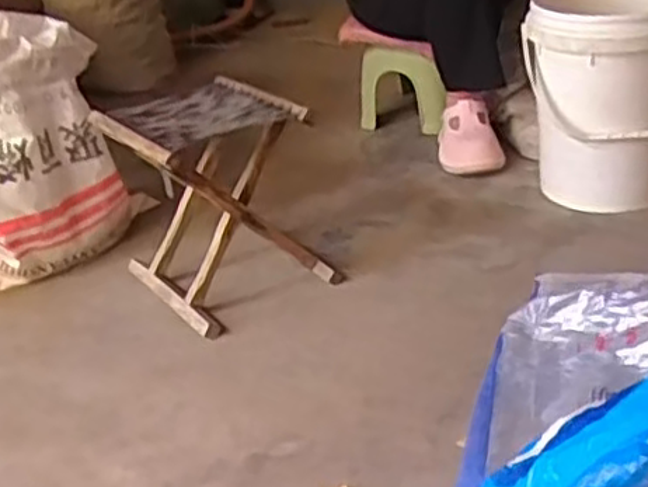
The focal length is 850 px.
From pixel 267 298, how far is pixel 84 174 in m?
0.421

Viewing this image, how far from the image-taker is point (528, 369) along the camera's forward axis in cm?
109.8

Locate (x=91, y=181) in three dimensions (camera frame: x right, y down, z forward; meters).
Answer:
(-0.413, -0.107, 1.555)

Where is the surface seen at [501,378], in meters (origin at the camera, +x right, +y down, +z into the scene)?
(0.234, 0.178, 1.100)

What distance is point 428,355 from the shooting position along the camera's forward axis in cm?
121.7

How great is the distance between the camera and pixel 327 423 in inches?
42.80

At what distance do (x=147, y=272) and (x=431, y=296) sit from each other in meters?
0.488

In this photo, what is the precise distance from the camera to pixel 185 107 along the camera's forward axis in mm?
1395

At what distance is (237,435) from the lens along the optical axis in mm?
1108

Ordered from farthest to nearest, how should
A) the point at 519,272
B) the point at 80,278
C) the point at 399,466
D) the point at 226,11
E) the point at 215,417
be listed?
the point at 226,11, the point at 80,278, the point at 519,272, the point at 215,417, the point at 399,466

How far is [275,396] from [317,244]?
1.372ft

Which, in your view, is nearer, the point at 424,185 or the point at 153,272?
the point at 153,272

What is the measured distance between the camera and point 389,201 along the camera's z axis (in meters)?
1.675

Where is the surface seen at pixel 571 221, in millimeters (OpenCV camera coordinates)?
(442, -38, 1510)

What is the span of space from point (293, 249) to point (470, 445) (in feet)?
1.764

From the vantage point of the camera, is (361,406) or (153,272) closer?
(361,406)

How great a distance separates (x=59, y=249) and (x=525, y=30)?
2.956ft

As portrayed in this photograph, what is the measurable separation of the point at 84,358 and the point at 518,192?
841 millimetres

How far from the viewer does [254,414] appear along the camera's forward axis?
1.134 metres

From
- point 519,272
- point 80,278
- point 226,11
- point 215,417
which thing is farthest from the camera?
point 226,11

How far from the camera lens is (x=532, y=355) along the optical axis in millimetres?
1114

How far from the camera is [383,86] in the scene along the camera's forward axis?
2.005 metres

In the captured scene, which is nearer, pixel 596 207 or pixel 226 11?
pixel 596 207
